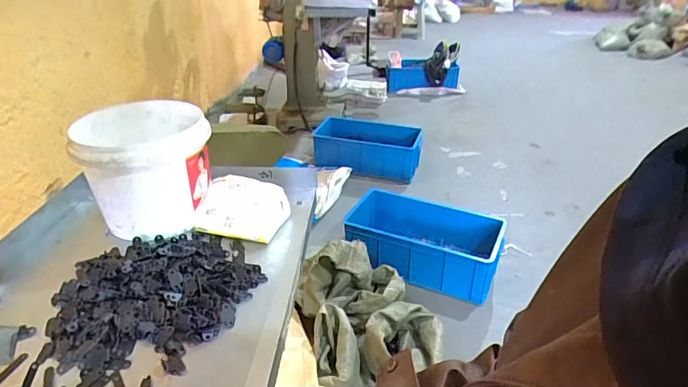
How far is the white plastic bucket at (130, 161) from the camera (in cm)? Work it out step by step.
Opposite edges: (67, 153), (208, 154)
True size ~ 21.4 cm
Apparent size = sqrt((208 - 67)**2 + (154 - 153)**2) = 141 px
Focal length ~ 440 px
Distance from the camera = focal length * true size / apparent size = 440 * 21.4 / 141 = 66.8 cm
